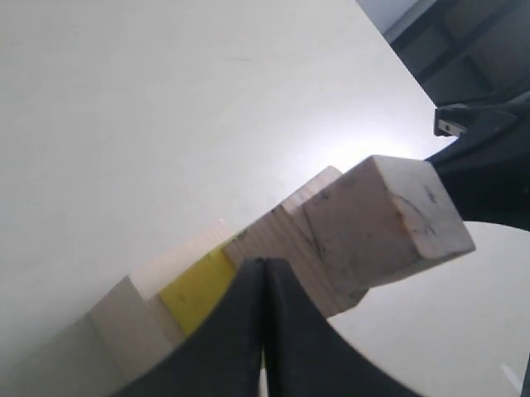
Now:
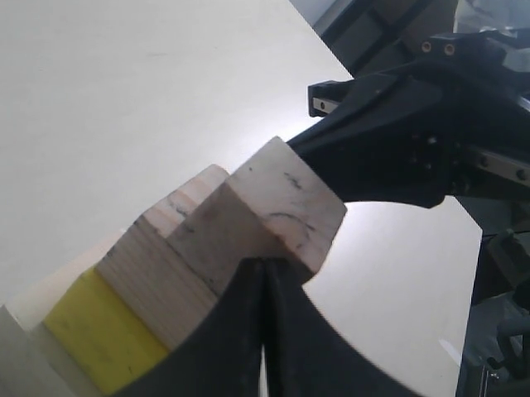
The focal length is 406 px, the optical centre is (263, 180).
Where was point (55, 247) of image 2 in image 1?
[153, 230]
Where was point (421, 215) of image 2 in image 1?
[488, 236]
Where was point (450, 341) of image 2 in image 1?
[511, 368]
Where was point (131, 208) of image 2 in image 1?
[216, 201]
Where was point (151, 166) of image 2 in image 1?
[234, 163]
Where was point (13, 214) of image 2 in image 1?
[120, 196]
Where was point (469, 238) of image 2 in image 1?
out of view
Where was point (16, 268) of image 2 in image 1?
[120, 244]
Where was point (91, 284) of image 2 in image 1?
[216, 263]
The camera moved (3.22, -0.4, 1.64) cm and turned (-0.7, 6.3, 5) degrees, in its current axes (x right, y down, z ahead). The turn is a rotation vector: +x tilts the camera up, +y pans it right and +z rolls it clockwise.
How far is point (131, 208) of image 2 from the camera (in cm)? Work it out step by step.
Same point in image 1: (216, 201)
Lens distortion: small
Without the rotation = (216, 201) rotated by (0.7, -6.3, -5) degrees = (172, 202)
Parallax in x = 172 − 131 = 41 px
Pixels from centre = 172 − 263 = -91 px
Depth = (focal length × move right − pixels from centre × move ahead) / parallax = (406 × 3.22 − (-91) × 1.64) / 41 = (1307.32 − (-149.24)) / 41 = 1456.56 / 41 = 35.5 cm
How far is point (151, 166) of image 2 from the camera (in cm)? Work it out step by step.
Same point in image 1: (234, 163)
Lens distortion: small
Without the rotation = (234, 163) rotated by (0.7, -6.3, -5) degrees = (187, 162)
Parallax in x = 187 − 151 = 36 px
Pixels from centre = 187 − 263 = -76 px
Depth = (focal length × move right − pixels from centre × move ahead) / parallax = (406 × 3.22 − (-76) × 1.64) / 36 = (1307.32 − (-124.64)) / 36 = 1431.96 / 36 = 39.8 cm
